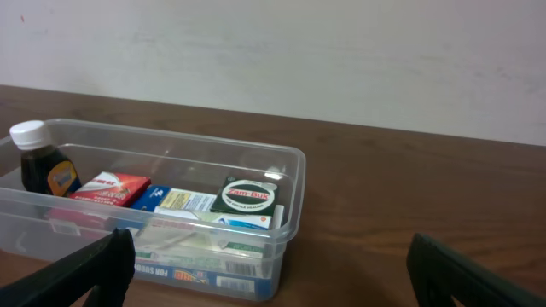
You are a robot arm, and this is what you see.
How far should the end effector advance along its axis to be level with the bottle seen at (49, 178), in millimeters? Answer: 190 mm forward.
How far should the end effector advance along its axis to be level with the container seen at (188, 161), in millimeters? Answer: 234 mm forward.
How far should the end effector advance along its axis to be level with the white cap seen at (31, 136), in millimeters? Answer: 193 mm forward.
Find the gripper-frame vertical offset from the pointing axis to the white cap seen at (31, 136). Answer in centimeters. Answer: It's 3.3 cm down in the gripper's frame.
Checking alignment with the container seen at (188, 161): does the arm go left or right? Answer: The container seen at (188, 161)? left.
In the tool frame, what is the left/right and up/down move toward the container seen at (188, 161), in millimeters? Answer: The gripper should go 102 mm left and 81 mm down.
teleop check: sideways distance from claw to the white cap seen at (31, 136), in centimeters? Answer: Estimate: 25.1 cm left.
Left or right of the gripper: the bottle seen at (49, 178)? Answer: Left, I think.
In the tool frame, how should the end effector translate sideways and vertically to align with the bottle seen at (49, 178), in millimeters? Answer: The in-plane displacement from the gripper axis to the bottle seen at (49, 178) amounts to 245 mm left and 81 mm down.
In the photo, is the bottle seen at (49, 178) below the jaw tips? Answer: No.
